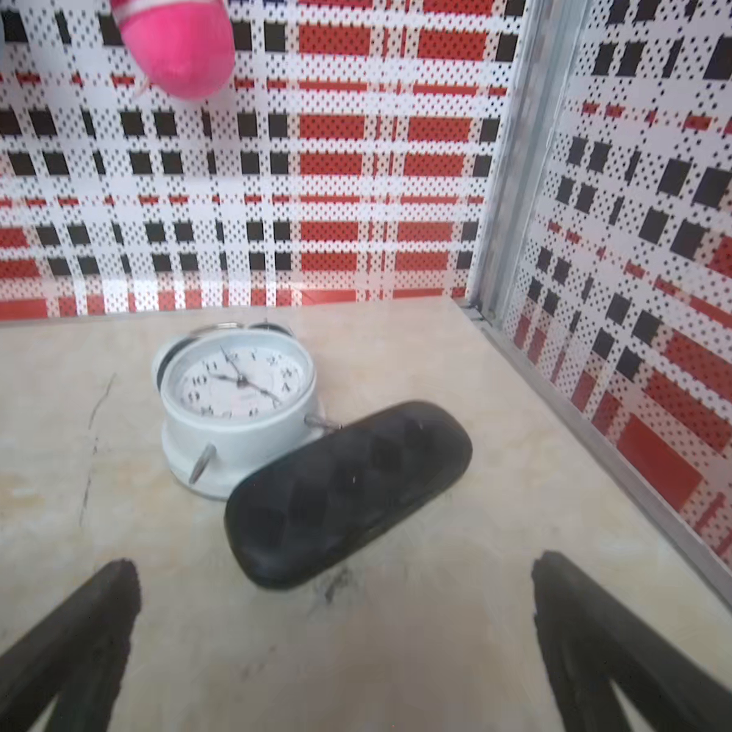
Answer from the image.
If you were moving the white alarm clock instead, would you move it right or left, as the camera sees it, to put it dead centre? right
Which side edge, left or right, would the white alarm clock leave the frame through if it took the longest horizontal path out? right
